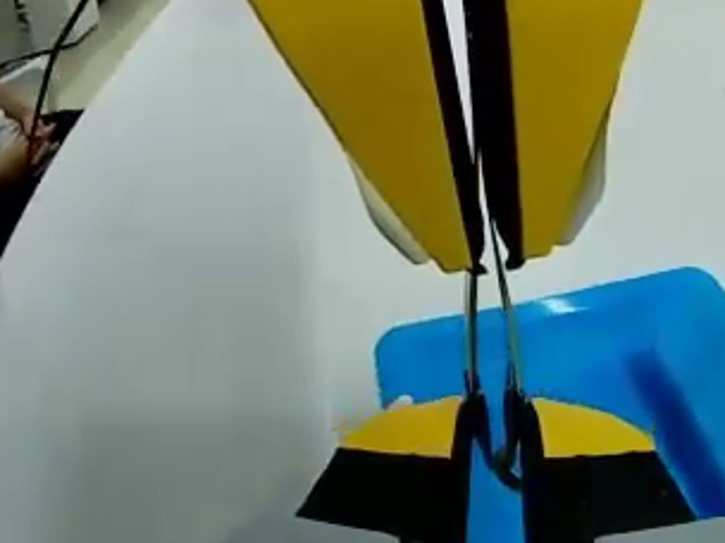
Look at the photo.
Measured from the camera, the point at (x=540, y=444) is 87 millimetres away.
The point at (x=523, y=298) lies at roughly 222 millimetres from the camera.
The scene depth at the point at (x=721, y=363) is 142 millimetres.
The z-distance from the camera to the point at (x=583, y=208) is 60 millimetres.
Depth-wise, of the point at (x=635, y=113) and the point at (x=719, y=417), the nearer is the point at (x=719, y=417).
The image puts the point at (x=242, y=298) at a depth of 243 millimetres.
